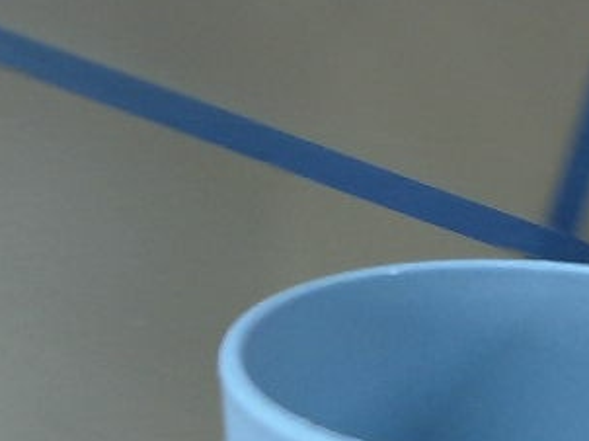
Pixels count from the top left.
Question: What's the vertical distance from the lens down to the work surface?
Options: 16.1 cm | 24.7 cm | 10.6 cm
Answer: 24.7 cm

